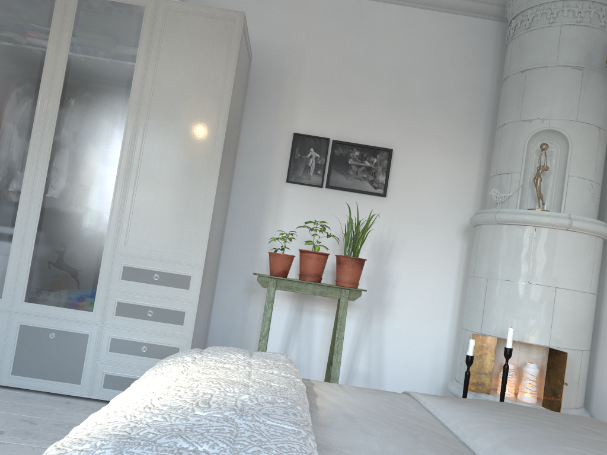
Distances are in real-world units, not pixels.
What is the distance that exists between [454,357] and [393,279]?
0.67 m

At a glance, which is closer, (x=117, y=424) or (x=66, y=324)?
(x=117, y=424)

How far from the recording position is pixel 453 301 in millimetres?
3565

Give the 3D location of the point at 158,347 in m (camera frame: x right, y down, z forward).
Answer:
(-0.76, 0.58, 2.76)

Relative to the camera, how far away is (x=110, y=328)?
2754 mm

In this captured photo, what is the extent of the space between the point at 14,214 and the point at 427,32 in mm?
4634

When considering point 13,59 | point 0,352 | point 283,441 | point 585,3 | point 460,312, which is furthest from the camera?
point 13,59

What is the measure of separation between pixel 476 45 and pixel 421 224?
1311 millimetres

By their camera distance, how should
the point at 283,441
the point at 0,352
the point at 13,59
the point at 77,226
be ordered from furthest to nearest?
the point at 13,59 > the point at 77,226 > the point at 0,352 > the point at 283,441

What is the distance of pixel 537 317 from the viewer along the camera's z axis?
9.19 feet

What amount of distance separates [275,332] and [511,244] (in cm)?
159

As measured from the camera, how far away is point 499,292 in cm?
292

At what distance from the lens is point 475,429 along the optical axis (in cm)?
110

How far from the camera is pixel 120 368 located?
2746 millimetres

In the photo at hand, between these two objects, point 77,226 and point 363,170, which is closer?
point 363,170

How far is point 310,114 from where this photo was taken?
11.8 feet

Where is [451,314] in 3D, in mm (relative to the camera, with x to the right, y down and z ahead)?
(1006, 527, 3559)

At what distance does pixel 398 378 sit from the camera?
11.6ft

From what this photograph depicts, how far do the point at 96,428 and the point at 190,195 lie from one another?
2.11m

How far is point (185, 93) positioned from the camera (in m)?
2.83

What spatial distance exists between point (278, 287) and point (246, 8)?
6.46ft

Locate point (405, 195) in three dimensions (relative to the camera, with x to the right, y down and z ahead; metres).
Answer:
(0.69, -0.29, 3.59)

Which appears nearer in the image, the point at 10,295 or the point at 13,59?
the point at 10,295
